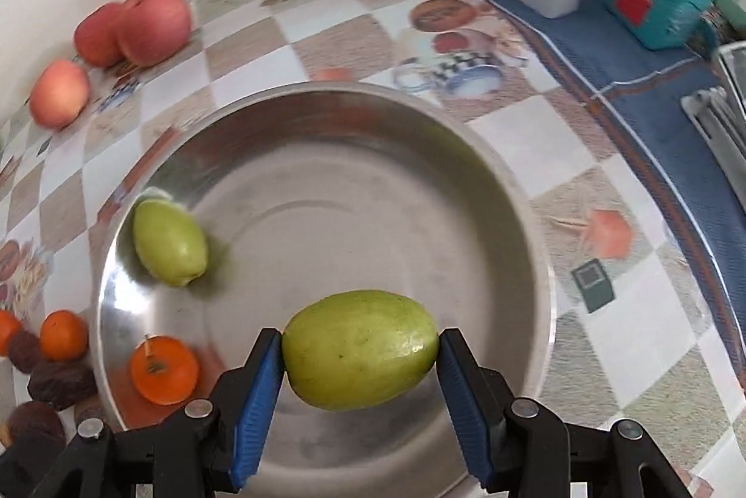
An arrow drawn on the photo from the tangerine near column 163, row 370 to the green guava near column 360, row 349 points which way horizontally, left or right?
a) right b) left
a)

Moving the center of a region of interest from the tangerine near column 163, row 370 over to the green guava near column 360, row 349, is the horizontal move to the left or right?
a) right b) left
a)

